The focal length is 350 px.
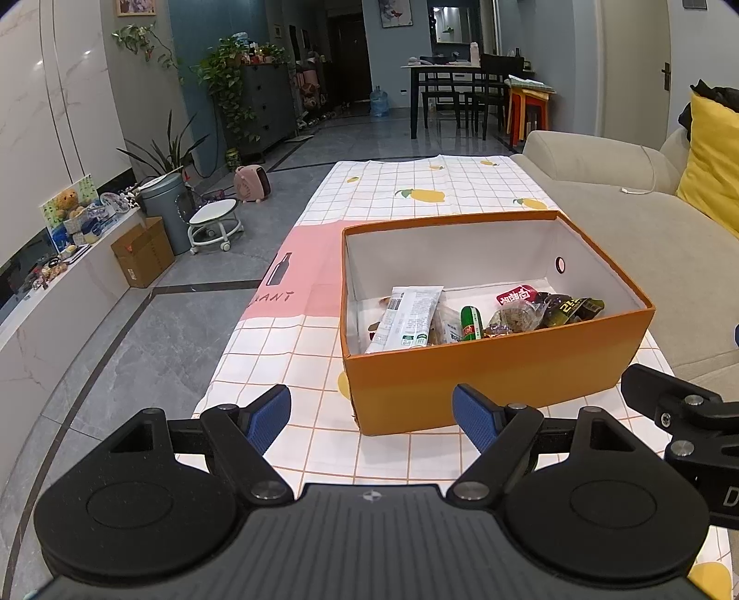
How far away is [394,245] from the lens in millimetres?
425

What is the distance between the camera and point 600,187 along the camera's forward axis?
767mm

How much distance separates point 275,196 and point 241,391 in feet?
6.280

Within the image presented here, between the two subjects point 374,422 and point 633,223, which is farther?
point 633,223

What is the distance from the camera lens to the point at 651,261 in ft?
1.622

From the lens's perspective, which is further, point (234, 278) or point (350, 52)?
point (350, 52)

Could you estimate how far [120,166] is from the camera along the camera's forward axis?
149.0 cm

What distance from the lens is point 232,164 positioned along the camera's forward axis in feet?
8.893

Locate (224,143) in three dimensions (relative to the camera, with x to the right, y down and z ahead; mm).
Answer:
(-1303, -1473, 2617)

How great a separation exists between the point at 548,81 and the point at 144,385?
10.988 ft

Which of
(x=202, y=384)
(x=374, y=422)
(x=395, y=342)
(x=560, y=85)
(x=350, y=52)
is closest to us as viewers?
(x=374, y=422)

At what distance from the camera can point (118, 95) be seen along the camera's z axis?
1320 mm

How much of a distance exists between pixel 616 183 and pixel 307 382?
1.062 m

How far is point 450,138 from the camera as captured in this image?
298.9 cm

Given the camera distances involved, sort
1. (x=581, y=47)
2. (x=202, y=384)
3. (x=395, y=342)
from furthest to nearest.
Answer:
(x=581, y=47) > (x=202, y=384) > (x=395, y=342)

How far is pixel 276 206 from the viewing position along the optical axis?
1.899 metres

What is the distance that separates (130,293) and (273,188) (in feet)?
4.009

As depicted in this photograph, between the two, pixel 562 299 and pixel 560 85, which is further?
pixel 560 85

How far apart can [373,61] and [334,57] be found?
1.177 metres

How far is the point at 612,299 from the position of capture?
12.39 inches

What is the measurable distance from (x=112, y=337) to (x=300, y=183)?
1554 mm

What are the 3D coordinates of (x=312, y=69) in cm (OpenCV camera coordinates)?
(-92.4, -376.2, 440.3)

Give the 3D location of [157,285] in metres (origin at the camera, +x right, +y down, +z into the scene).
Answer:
(-0.993, -0.111, 1.382)
